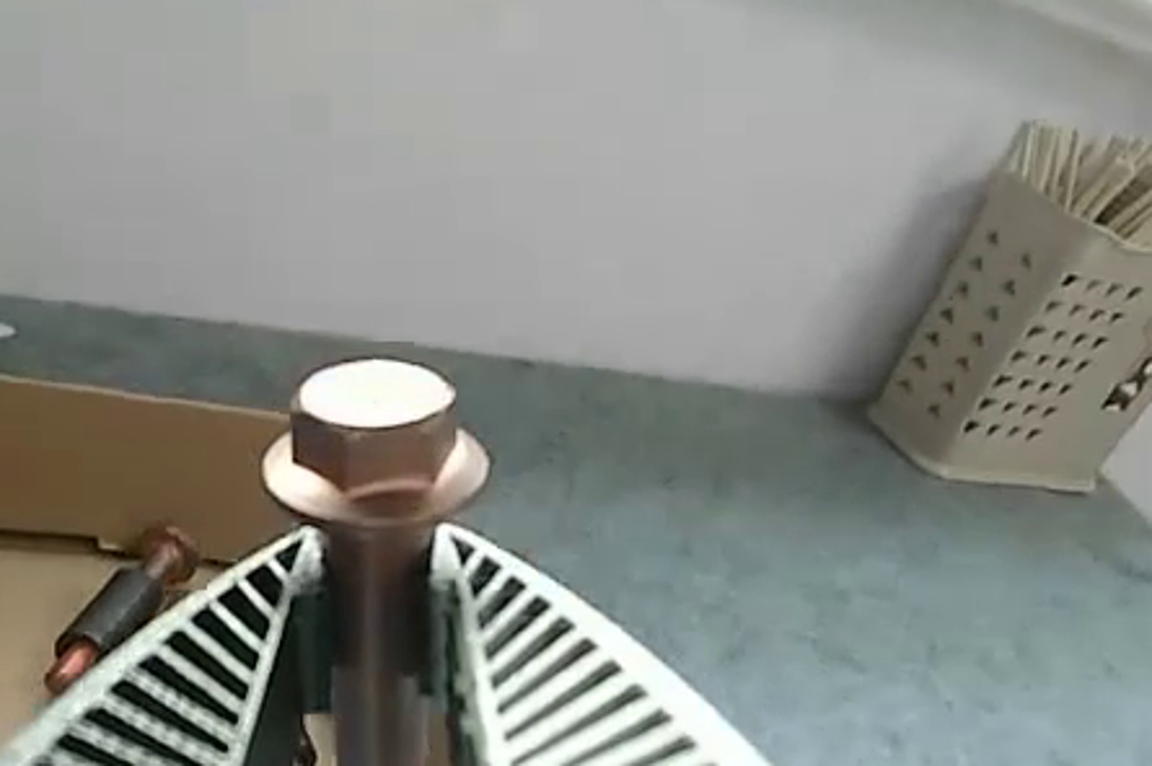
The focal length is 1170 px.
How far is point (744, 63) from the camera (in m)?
0.56
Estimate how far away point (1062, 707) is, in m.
0.51
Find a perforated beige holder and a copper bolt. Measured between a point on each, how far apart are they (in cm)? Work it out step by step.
Perforated beige holder: pixel (1054, 324), depth ~ 61.9 cm
Copper bolt: pixel (374, 614), depth ~ 11.9 cm
Gap in the image plane ~ 34.6 cm
Depth gap = 61.9 - 11.9 = 50.0 cm
Total distance = sqrt(gap in the image plane**2 + depth gap**2) = sqrt(34.6**2 + 50.0**2) = 60.8 cm
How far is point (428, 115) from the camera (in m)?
0.52
